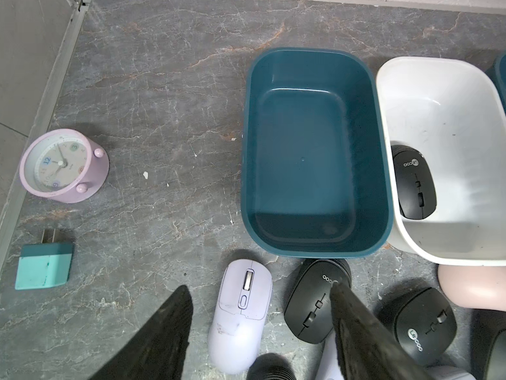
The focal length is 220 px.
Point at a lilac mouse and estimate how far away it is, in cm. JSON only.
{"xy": [240, 314], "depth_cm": 22.7}
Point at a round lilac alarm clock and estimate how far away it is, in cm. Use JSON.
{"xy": [62, 166], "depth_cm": 27.4}
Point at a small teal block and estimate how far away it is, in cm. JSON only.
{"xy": [44, 265], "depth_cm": 24.1}
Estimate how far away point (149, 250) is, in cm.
27.5
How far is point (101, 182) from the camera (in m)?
0.291
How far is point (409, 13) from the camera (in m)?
0.406
